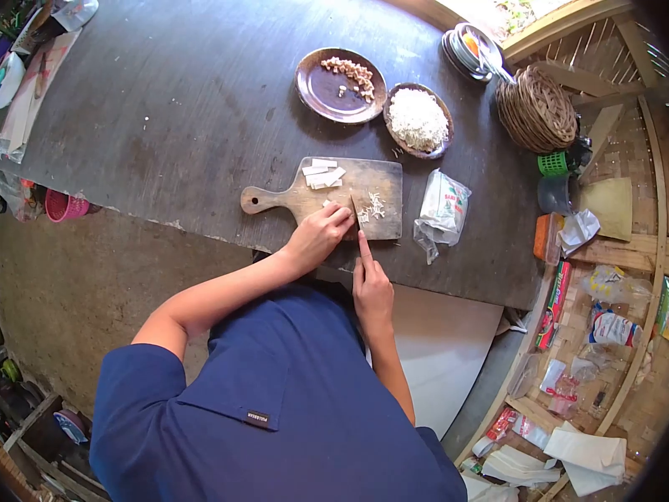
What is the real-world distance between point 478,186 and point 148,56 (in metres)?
0.895

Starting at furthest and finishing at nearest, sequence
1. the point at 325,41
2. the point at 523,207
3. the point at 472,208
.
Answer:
the point at 523,207, the point at 472,208, the point at 325,41

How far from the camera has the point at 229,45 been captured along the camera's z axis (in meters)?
0.393

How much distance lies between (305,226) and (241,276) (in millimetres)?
135

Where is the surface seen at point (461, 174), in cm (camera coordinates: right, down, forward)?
(32.5, -18.9, 57.3)

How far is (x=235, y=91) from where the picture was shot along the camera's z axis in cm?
41.9

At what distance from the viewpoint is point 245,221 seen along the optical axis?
461mm

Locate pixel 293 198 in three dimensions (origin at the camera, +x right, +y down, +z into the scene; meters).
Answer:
(-0.075, -0.097, 0.465)

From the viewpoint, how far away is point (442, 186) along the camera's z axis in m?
0.512

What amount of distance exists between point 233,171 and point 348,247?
0.898ft

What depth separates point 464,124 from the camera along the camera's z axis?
57.2cm

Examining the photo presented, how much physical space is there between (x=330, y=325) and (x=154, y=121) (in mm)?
527

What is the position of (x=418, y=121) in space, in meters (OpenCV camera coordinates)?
(0.185, -0.276, 0.483)

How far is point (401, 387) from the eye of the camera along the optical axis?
1.437 ft

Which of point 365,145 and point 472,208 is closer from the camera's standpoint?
point 365,145

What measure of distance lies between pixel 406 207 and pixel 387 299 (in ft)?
0.689

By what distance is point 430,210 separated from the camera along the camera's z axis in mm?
530

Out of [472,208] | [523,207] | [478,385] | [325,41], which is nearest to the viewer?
[325,41]

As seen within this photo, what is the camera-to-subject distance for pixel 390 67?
494 millimetres

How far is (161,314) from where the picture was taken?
1.079 feet

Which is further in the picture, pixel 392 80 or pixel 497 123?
pixel 497 123

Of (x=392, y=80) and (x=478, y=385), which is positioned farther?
(x=478, y=385)

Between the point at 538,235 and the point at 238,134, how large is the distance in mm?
936
